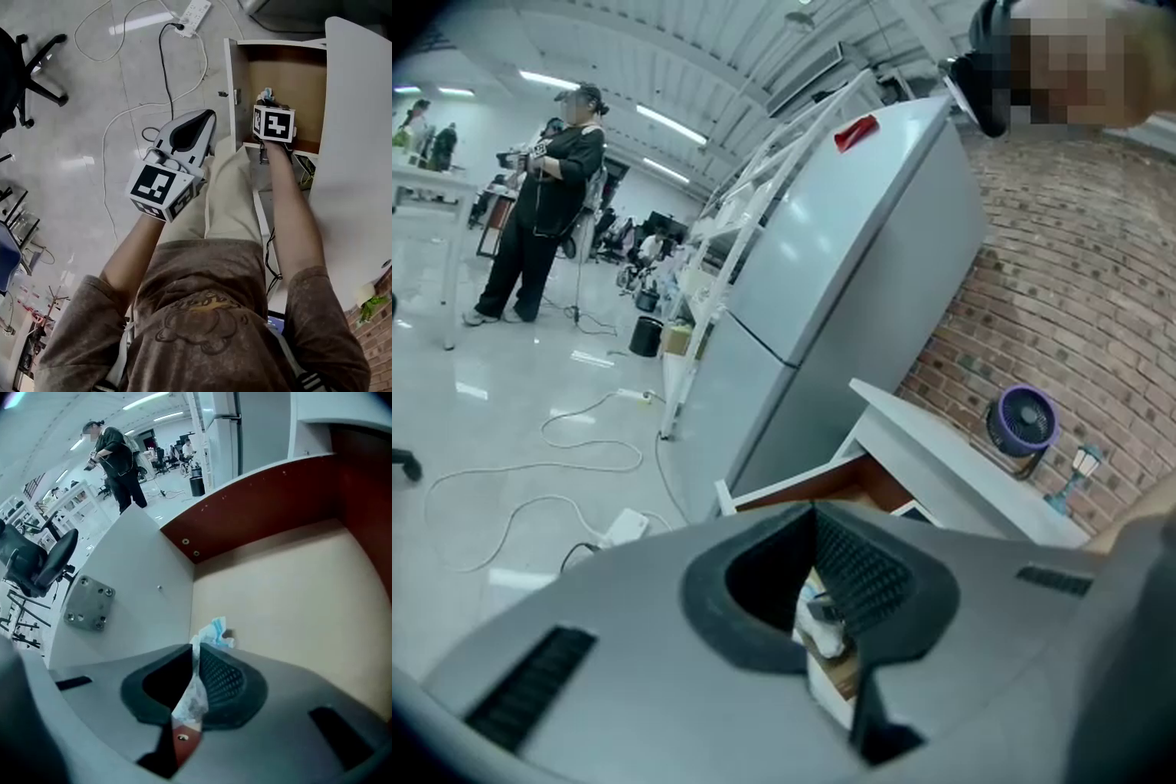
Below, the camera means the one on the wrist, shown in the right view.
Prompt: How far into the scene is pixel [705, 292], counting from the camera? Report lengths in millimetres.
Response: 1100 millimetres.

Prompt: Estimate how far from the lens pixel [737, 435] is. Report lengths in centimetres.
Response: 59.2 centimetres.

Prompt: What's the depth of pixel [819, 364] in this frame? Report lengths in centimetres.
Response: 53.8 centimetres.

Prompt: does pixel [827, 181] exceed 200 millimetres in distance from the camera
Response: Yes.

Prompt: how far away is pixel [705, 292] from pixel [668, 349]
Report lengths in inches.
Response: 20.6 inches.

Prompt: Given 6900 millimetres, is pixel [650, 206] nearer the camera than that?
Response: Yes.

